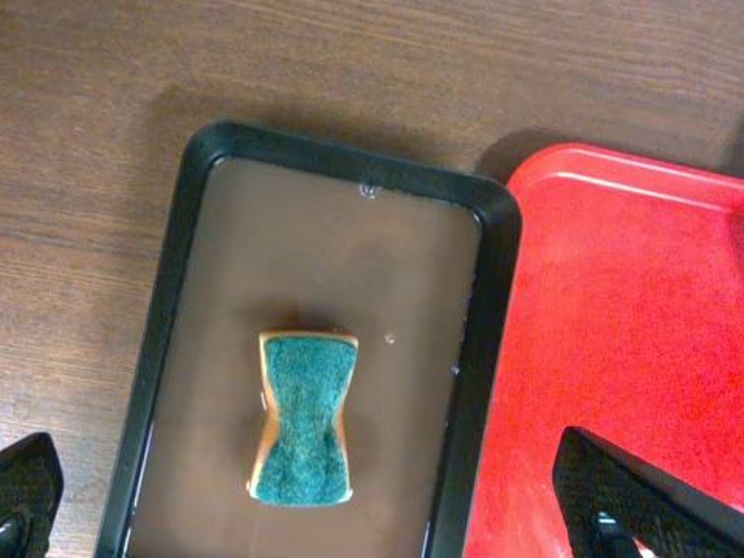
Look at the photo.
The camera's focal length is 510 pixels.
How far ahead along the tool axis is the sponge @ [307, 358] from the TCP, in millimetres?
155 millimetres

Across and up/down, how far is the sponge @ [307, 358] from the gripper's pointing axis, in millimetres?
Left 1 millimetre, then down 85 millimetres

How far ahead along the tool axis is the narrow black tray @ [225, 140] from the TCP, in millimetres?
219 millimetres

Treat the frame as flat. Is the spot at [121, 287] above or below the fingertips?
Above

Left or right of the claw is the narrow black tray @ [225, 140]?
Left

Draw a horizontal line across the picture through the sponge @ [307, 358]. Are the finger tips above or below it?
Below

